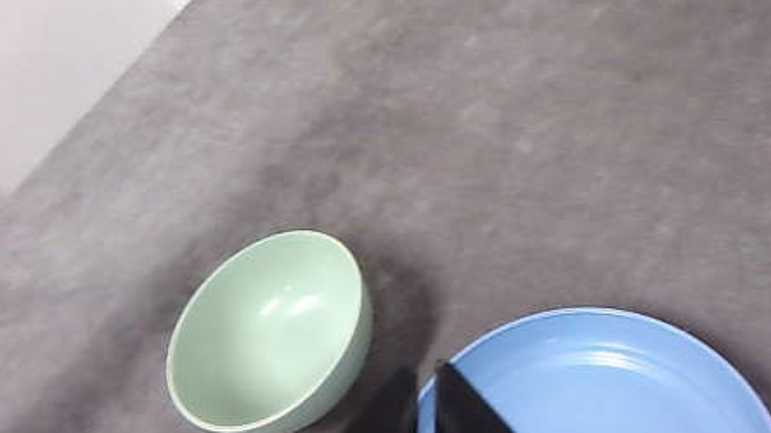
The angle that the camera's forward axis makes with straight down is 46 deg.
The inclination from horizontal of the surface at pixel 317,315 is 17 deg.
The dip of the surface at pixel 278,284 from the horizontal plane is 49 deg.
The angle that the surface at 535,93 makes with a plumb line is 90 deg.
